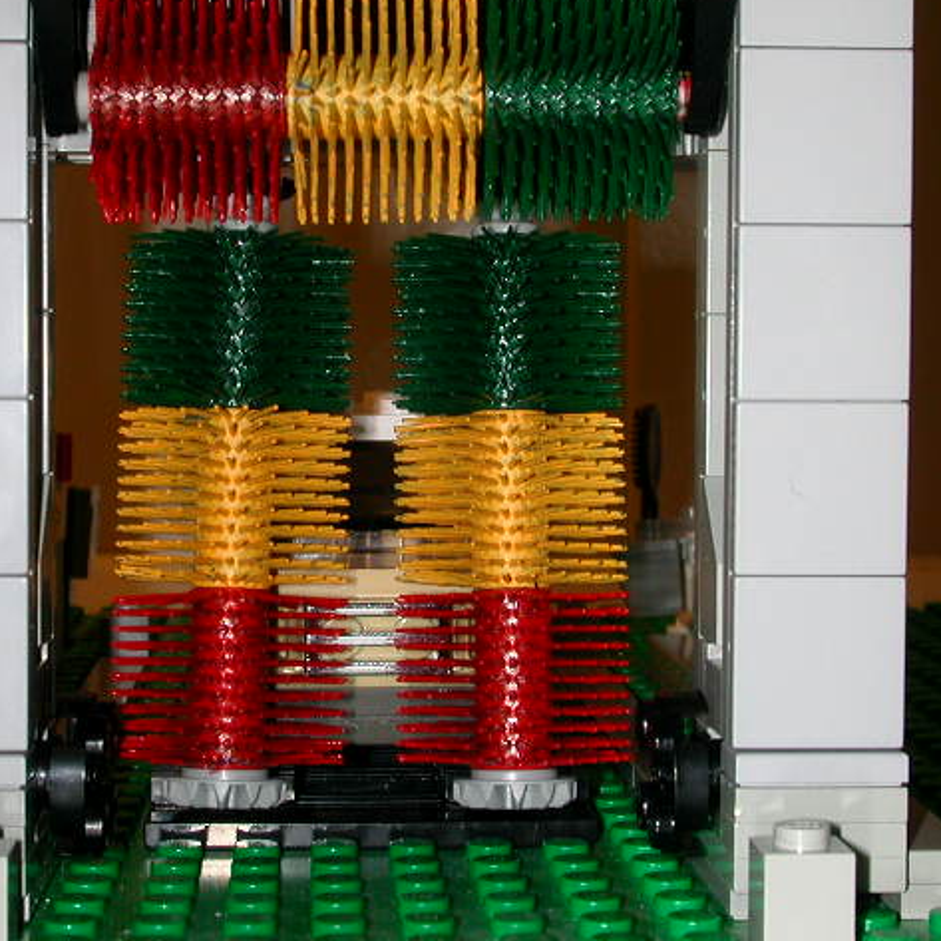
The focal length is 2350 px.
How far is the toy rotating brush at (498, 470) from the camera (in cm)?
26.1
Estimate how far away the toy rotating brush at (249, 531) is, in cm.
26.1
